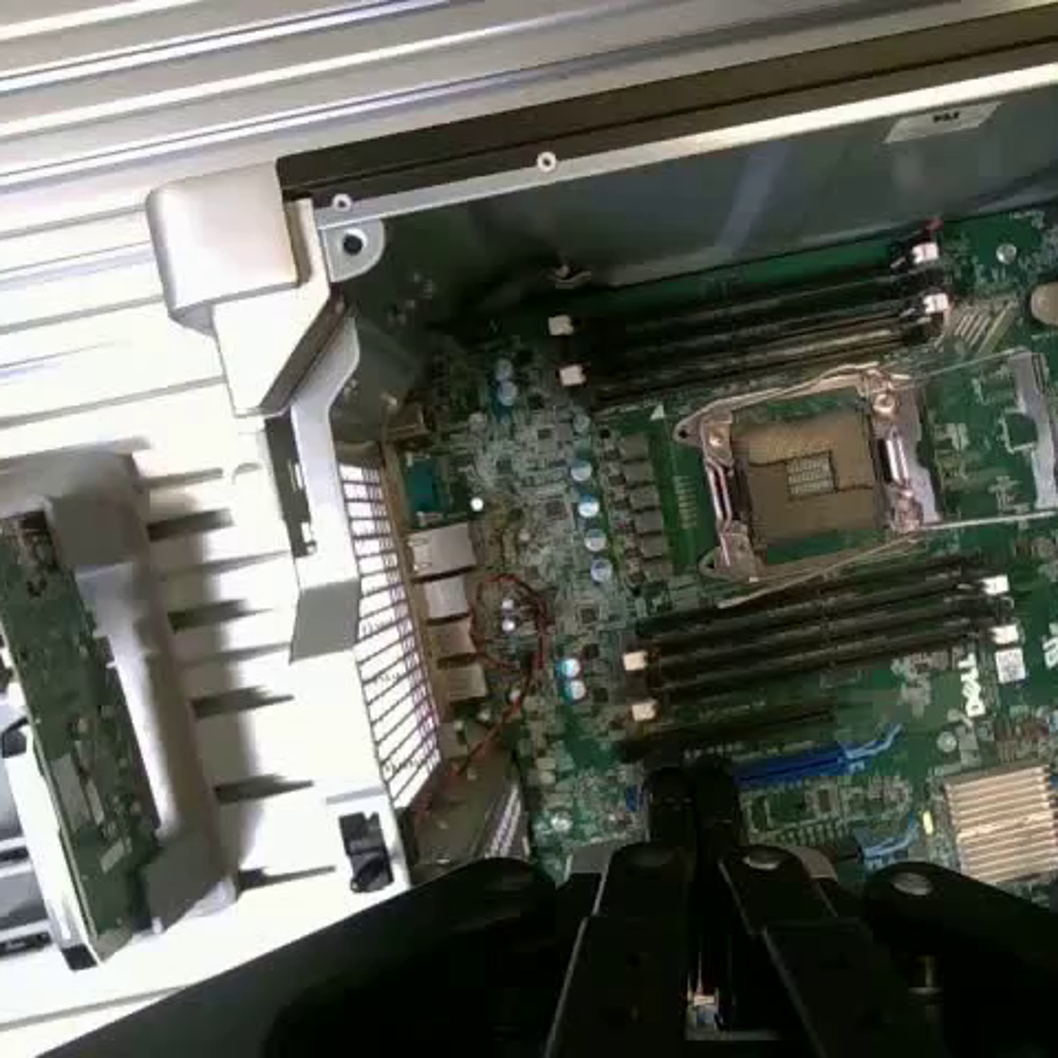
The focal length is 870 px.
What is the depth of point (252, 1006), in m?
0.077
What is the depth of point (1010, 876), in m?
0.354
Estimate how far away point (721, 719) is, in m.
0.359
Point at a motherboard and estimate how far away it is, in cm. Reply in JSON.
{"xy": [761, 497], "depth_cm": 35.6}
